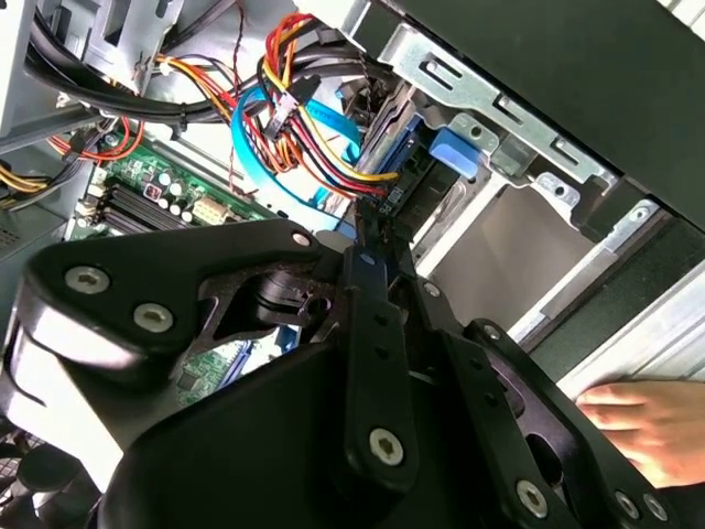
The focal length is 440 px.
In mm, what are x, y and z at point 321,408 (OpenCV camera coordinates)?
(-5, 25, 75)

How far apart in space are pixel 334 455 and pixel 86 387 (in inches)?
1.54

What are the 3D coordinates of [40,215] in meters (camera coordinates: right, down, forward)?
(-0.235, -0.035, 0.326)

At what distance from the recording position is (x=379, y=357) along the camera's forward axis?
82 mm

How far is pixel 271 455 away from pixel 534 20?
119 millimetres

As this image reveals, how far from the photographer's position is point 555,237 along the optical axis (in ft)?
0.638

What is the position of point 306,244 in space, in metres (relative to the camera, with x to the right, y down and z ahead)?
(-0.011, -0.005, 0.112)

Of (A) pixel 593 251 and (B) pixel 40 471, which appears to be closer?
(A) pixel 593 251

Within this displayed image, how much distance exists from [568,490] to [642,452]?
1.164 ft

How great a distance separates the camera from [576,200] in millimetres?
148

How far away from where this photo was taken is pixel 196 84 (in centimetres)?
21.8

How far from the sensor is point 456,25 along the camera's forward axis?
114 mm

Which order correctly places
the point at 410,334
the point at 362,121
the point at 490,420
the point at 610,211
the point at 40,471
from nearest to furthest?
the point at 490,420 < the point at 410,334 < the point at 610,211 < the point at 362,121 < the point at 40,471

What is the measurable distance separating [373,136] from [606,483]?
169mm

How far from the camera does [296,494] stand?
0.060 meters

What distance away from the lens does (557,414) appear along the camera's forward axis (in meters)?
0.097

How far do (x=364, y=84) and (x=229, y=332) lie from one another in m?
0.196

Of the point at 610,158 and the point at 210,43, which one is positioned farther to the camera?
the point at 210,43

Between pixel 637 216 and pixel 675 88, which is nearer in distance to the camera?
pixel 675 88

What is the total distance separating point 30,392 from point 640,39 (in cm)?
15.8

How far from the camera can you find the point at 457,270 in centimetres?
29.5

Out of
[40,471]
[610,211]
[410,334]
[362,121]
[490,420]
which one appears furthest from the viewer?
[40,471]

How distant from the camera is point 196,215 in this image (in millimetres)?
311
